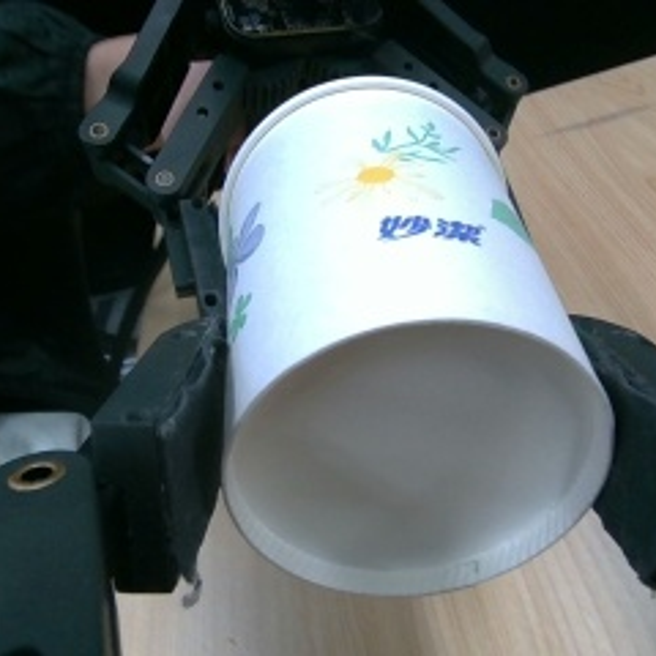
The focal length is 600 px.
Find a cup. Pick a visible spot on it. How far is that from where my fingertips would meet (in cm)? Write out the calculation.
Where the fingertips would meet: at (392, 362), depth ≈ 11.2 cm
Cup: at (422, 416), depth ≈ 7.5 cm
Ahead = object depth − fingertip depth = 7.5 − 11.2 = -3.7 cm
Right of the fingertips ≈ 0.1 cm
Down from the fingertips ≈ 0.5 cm
Straight-line distance = √(ahead² + right² + down²) = √((-3.7)² + 0.1² + 0.5²) = 3.7 cm
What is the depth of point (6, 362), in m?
0.36
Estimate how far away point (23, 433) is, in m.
0.34
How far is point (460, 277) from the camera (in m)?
0.07
